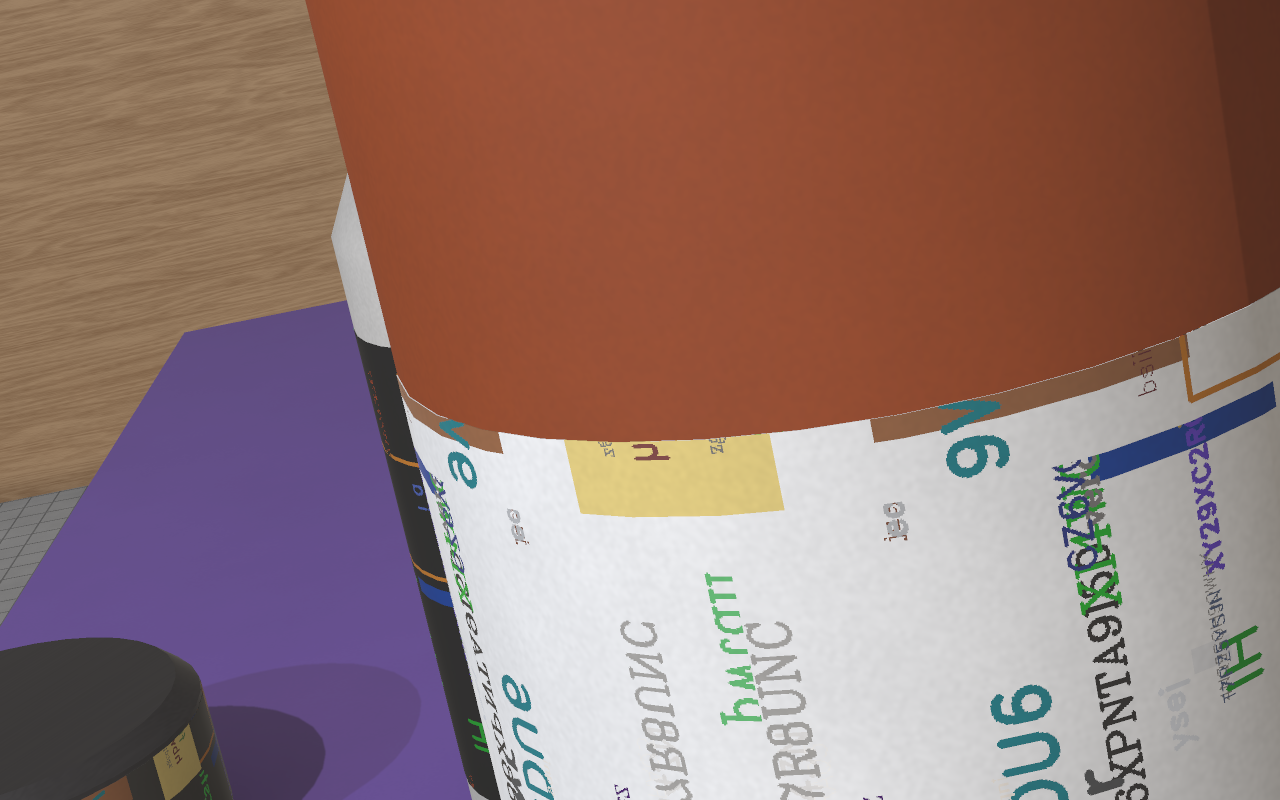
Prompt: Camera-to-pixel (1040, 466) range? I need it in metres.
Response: Approx. 0.194 m.

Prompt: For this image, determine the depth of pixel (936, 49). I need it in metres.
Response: Approx. 0.183 m.

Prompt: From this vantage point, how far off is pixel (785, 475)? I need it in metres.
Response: Approx. 0.194 m.

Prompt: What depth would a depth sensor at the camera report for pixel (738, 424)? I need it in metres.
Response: Approx. 0.194 m.

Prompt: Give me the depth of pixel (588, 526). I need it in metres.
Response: Approx. 0.204 m.

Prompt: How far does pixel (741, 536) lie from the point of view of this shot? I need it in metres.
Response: Approx. 0.197 m.

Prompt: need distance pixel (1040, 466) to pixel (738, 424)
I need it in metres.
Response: Approx. 0.023 m.

